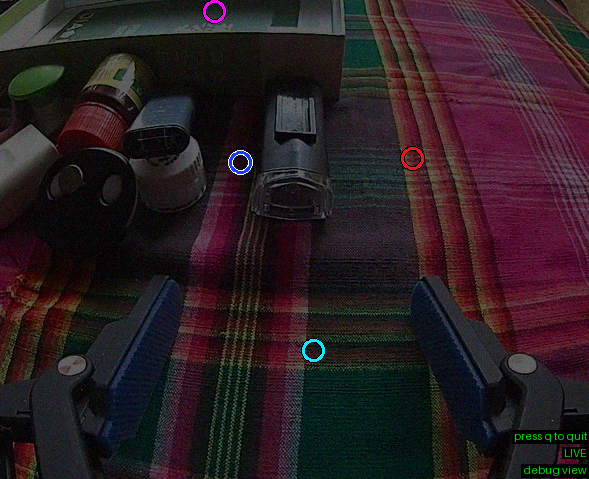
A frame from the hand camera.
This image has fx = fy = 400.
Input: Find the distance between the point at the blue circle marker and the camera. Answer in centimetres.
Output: About 16.2 centimetres.
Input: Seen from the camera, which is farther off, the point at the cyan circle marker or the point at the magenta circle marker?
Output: The point at the magenta circle marker.
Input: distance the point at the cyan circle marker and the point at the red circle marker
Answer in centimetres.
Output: I'd say 9.2 centimetres.
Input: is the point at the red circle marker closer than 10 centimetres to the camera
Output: nope
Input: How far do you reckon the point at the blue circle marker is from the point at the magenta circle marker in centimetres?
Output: Looks like 15.2 centimetres.
